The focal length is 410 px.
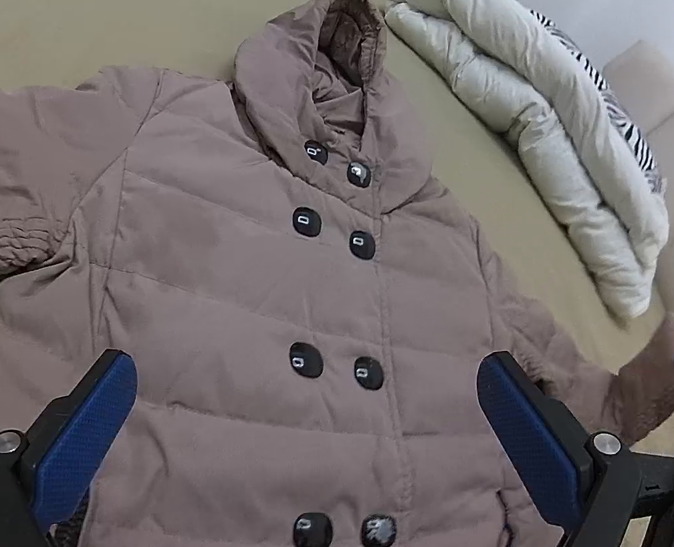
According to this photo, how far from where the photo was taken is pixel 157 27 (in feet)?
1.18

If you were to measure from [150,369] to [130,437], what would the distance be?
0.04 metres

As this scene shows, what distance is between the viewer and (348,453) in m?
0.21

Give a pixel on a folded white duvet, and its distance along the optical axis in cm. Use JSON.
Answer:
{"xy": [540, 127], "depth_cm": 75.7}

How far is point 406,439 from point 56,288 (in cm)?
21.5

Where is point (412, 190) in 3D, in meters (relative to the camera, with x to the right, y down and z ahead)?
(0.072, -0.078, 0.382)

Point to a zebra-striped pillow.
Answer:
(619, 109)

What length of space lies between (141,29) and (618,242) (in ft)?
2.88

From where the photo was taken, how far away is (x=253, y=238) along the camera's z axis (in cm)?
25.7

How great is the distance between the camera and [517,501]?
260 mm

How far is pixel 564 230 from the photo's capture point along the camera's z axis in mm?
743

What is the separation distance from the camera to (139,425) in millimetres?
161

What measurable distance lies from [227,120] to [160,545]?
290 millimetres

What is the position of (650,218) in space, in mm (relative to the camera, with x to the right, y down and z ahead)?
(647, -95, 663)

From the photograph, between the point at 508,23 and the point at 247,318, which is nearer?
the point at 247,318

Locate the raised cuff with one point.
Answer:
[647, 382]

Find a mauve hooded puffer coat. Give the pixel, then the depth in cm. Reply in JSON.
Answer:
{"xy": [252, 302], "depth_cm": 23.2}

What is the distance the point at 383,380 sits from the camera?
0.842 ft

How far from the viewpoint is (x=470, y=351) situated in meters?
0.32

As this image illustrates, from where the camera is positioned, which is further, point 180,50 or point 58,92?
point 180,50

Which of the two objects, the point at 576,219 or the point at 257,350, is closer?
the point at 257,350

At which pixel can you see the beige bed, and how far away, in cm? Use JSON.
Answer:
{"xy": [63, 8], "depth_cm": 29.3}
